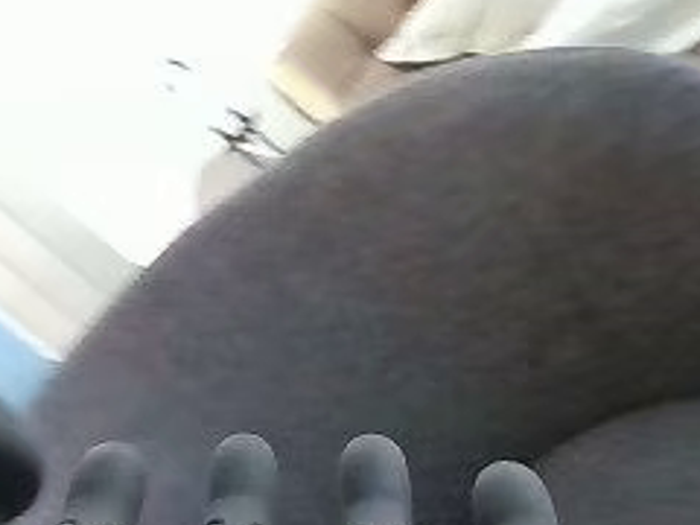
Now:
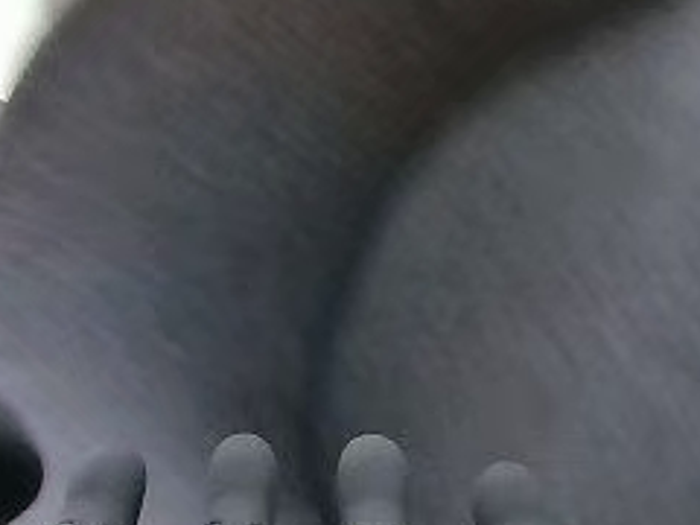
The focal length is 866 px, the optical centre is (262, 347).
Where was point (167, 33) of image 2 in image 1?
[310, 253]
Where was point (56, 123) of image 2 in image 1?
[177, 306]
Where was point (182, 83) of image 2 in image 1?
[310, 302]
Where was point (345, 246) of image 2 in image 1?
[429, 509]
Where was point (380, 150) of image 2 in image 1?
[490, 421]
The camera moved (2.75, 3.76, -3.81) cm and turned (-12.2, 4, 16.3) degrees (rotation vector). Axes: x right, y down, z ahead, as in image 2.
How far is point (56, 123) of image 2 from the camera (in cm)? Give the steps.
Match in image 1: (177, 306)
Lens distortion: small
With the camera's turn undone = (177, 306) rotated by (12.2, -4, -16.3) degrees = (77, 153)
Shift in y = 153 - 123 = 30 px
Pixels from centre = 153 - 347 = -194 px
Depth = (focal length · move down - pixels from centre · move ahead) / shift = (866 · 3.76 - (-194) · (-3.81)) / 30 = (3256.16 - 739.14) / 30 = 2517.02 / 30 = 83.9 cm
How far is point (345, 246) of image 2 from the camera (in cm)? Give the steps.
Match in image 1: (429, 509)
Lens distortion: small
With the camera's turn undone = (429, 509) rotated by (12.2, -4, -16.3) degrees = (378, 281)
Shift in y = 281 - 246 = 35 px
Pixels from centre = 281 - 347 = -66 px
Depth = (focal length · move down - pixels from centre · move ahead) / shift = (866 · 3.76 - (-66) · (-3.81)) / 35 = (3256.16 - 251.46) / 35 = 3004.7 / 35 = 85.8 cm
